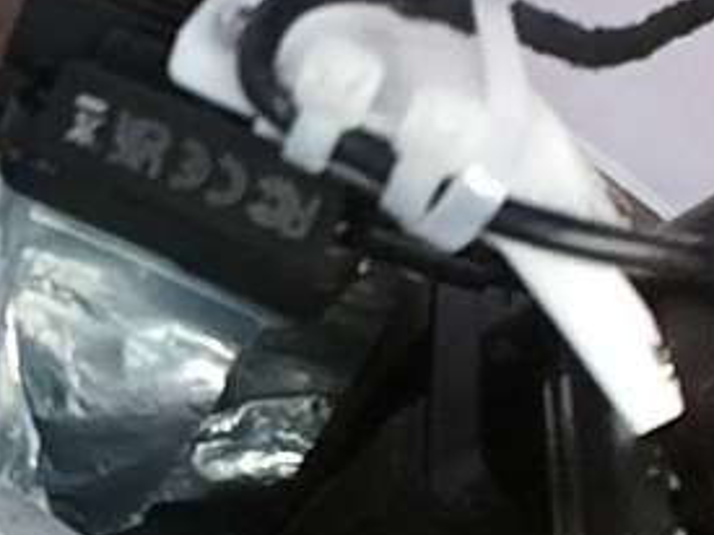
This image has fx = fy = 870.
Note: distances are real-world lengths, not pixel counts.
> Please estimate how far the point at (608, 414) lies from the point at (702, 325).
Roughly 1.8 centimetres in a straight line.
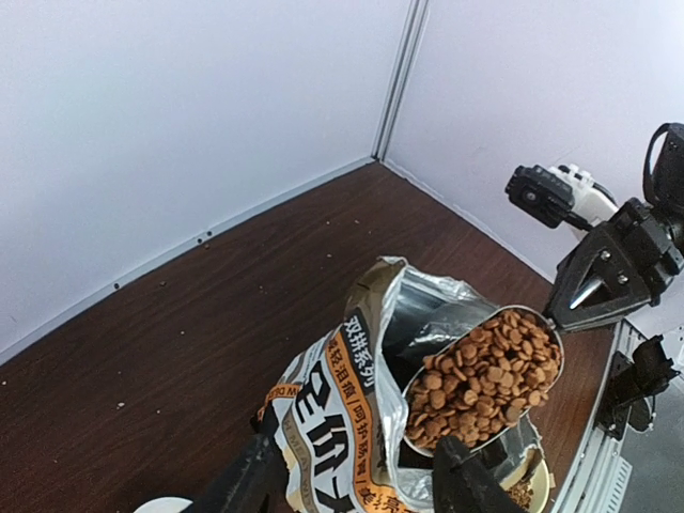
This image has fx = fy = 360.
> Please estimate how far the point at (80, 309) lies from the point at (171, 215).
Roughly 21.9 centimetres in a straight line.
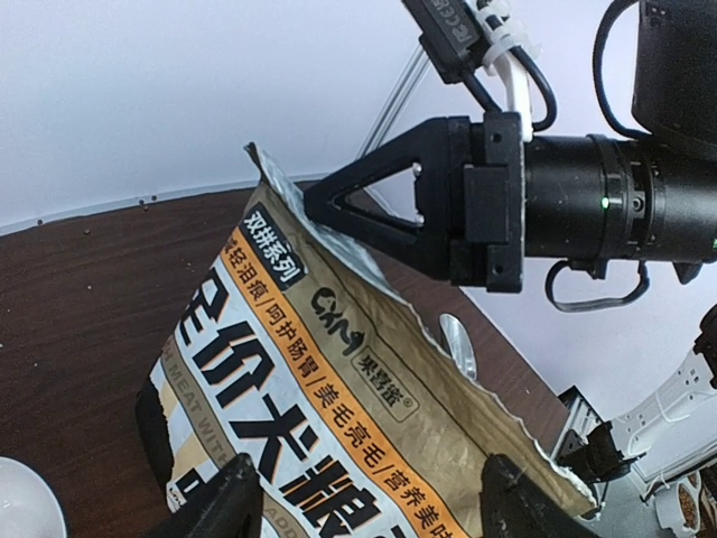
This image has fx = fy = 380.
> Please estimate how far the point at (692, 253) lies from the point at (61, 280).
Roughly 58.0 centimetres in a straight line.
